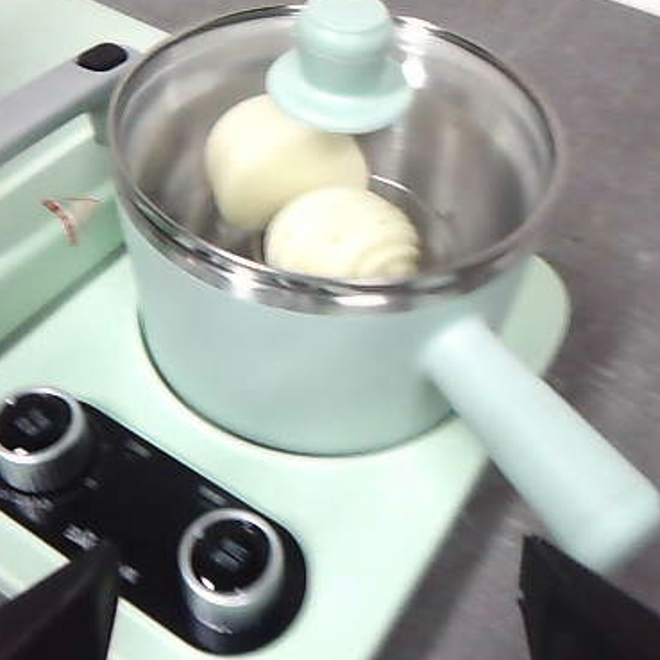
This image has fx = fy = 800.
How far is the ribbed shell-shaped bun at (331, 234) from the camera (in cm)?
29.9
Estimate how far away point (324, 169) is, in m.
0.313
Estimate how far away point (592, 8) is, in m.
0.642
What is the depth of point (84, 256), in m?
0.342
